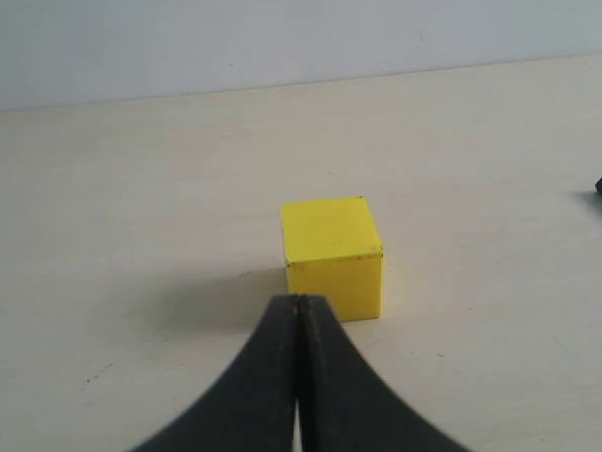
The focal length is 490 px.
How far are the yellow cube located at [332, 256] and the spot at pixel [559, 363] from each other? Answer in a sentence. It's about 149 mm.
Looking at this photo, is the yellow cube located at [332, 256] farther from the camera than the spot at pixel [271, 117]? No.
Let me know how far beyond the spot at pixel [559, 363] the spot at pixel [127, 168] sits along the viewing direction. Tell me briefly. Looks like 210 mm.
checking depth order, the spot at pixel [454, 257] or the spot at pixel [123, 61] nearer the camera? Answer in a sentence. The spot at pixel [454, 257] is in front.
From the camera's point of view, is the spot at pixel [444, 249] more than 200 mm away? Yes.
